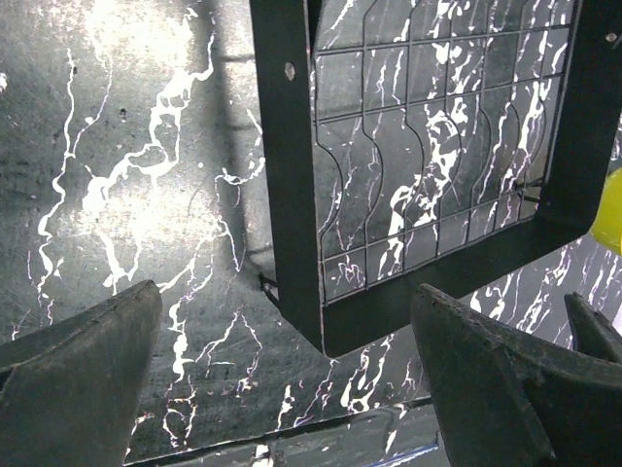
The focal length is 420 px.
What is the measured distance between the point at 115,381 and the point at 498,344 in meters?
0.093

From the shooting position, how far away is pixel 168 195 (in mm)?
233

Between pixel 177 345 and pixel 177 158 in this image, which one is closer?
pixel 177 158

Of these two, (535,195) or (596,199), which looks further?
(535,195)

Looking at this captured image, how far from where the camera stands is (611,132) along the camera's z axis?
1.105 feet

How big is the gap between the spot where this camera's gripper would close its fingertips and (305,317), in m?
0.094

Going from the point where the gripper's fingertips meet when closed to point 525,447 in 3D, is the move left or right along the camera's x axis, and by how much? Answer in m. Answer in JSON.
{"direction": "right", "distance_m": 0.049}

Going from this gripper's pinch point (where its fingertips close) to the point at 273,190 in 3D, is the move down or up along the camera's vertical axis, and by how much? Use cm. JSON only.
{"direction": "up", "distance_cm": 4.2}

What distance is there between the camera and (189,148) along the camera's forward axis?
0.760ft

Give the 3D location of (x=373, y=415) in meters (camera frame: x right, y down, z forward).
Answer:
(0.061, 0.179, 0.412)

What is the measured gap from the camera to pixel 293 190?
0.208 metres

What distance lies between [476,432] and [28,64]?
220 mm

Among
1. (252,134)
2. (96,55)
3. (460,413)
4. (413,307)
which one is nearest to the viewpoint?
(460,413)

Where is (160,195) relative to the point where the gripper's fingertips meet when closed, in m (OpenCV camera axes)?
(-0.075, -0.041, 0.082)

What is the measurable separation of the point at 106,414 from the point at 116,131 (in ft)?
0.500

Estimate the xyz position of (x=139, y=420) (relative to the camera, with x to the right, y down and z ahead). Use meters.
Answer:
(-0.114, 0.124, 0.271)

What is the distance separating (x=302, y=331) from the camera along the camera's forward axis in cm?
24.7

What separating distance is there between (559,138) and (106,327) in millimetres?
391

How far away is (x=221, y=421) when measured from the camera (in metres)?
0.309

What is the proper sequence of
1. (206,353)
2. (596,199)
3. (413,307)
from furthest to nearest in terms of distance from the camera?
(596,199) → (206,353) → (413,307)

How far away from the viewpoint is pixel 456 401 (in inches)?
4.32

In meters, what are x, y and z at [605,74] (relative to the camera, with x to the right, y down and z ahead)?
(0.224, -0.121, 0.328)

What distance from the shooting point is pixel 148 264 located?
0.240 metres

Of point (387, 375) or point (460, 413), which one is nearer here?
point (460, 413)

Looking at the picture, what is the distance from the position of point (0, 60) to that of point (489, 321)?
8.46 inches

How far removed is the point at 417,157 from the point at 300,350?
0.175 meters

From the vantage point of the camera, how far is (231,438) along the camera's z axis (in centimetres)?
32.1
